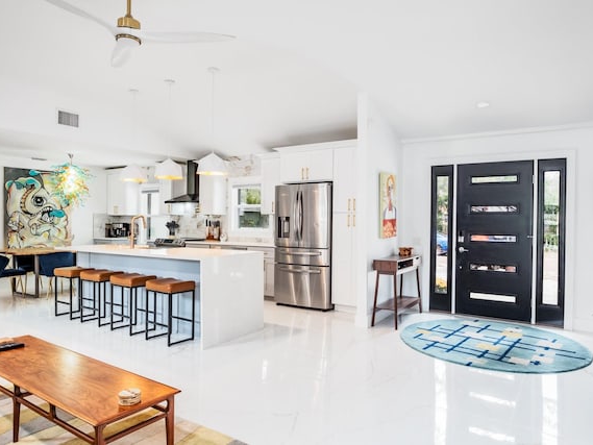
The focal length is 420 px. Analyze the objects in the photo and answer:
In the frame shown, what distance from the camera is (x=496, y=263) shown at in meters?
5.39

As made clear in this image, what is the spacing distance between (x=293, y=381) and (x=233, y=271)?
150 centimetres

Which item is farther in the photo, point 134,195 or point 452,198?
point 134,195

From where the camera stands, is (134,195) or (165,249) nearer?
(165,249)

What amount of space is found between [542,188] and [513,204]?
383mm

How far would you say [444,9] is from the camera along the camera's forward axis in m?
3.19

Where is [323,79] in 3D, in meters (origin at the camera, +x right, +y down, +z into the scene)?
(0.33, -1.72, 4.99)

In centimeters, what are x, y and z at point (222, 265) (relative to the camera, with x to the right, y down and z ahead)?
(-76, 44, 429)

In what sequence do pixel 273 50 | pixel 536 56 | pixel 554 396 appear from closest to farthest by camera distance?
pixel 554 396, pixel 536 56, pixel 273 50

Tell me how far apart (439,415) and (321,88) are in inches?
153

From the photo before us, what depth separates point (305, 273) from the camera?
234 inches

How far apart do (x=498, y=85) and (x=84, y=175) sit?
273 inches

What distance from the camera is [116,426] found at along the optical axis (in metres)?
2.55

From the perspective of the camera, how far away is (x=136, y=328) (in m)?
4.83

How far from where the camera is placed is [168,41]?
3.00m

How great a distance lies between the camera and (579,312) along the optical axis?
16.1 ft

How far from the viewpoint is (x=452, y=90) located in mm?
4433

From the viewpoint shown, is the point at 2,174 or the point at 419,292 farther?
the point at 2,174

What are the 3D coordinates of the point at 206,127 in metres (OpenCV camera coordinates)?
(-1.45, -1.54, 6.78)

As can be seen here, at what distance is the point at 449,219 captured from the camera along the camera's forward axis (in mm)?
5748

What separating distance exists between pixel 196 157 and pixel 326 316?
414 centimetres

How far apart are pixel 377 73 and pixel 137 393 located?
3.72 meters

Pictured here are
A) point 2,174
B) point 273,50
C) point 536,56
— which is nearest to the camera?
point 536,56
